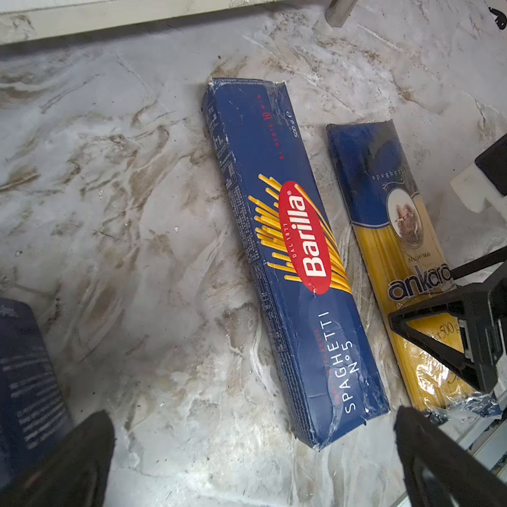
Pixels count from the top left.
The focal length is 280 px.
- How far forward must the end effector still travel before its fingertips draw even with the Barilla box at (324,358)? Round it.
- 9 cm
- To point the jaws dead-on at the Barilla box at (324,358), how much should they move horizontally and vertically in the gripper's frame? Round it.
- right by 5 cm / down by 6 cm
